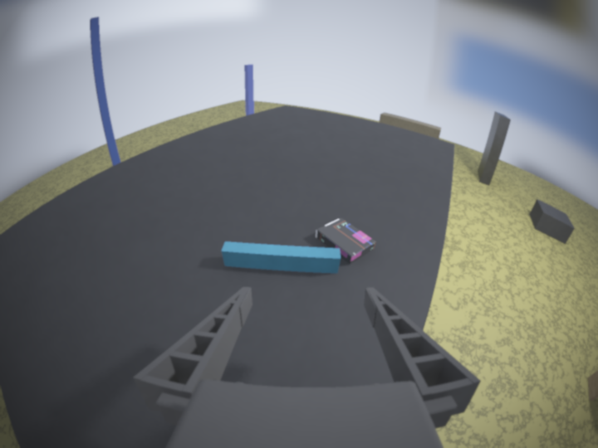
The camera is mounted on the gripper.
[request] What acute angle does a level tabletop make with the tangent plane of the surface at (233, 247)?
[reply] 1°.
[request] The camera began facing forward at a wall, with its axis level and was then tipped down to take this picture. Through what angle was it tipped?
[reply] 37°.
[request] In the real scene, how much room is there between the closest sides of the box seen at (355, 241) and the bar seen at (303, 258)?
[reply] 1 cm.
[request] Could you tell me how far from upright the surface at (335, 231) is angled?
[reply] 90°.
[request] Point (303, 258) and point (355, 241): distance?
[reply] 7 cm.
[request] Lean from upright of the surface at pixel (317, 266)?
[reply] 0°.
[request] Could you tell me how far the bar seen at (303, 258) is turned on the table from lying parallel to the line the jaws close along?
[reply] 1°.
